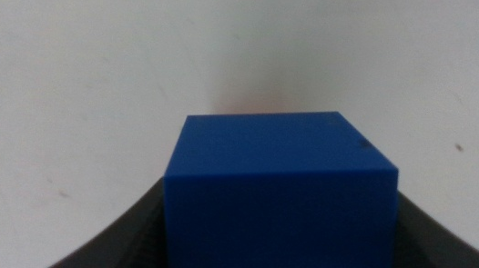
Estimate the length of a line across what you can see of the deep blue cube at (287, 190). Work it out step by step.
Physical span ≈ 6.0 cm
Endpoints: (165, 190), (396, 190)
Apparent span = 396 − 165 = 231 px
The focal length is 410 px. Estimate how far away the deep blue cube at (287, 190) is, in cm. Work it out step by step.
Depth = focal length × physical span ÷ apparent span = 410 × 6.0 ÷ 231 = 10.6 cm
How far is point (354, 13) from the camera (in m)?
0.262
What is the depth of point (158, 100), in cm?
25.7
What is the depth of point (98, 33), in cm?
25.6
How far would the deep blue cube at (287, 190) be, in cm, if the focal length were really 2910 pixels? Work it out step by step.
Depth = focal length × physical span ÷ apparent span = 2910 × 6.0 ÷ 231 = 75.6 cm
